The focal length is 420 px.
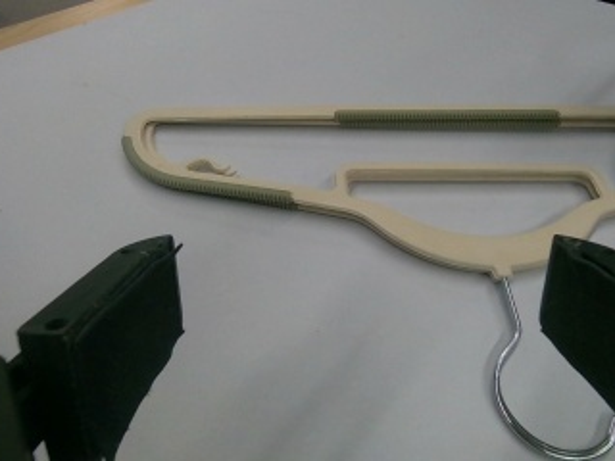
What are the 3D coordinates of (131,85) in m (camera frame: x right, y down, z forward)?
(-0.131, -0.108, 0.313)

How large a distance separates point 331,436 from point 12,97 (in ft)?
1.045

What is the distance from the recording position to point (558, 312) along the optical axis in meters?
0.088

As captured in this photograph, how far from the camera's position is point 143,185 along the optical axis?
24.5 cm

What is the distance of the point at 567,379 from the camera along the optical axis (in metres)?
0.169

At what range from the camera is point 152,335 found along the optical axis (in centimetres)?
8.3

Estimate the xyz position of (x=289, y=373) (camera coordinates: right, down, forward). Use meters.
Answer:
(-0.007, 0.059, 0.173)

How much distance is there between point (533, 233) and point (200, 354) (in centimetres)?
17.7

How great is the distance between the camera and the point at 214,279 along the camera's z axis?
20.2 centimetres

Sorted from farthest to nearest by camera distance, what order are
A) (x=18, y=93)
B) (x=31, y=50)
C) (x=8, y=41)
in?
(x=8, y=41) > (x=31, y=50) > (x=18, y=93)

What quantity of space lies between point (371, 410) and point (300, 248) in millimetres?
85

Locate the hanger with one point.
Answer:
[410,225]

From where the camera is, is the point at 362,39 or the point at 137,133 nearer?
the point at 137,133

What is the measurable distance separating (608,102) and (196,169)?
0.297 m

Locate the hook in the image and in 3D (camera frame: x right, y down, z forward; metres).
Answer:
(498, 381), at (0.078, 0.062, 0.168)

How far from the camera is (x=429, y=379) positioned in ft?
0.557

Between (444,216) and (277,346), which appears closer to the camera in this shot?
(277,346)

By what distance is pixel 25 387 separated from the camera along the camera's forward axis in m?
0.062

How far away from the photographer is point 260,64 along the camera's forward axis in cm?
33.4
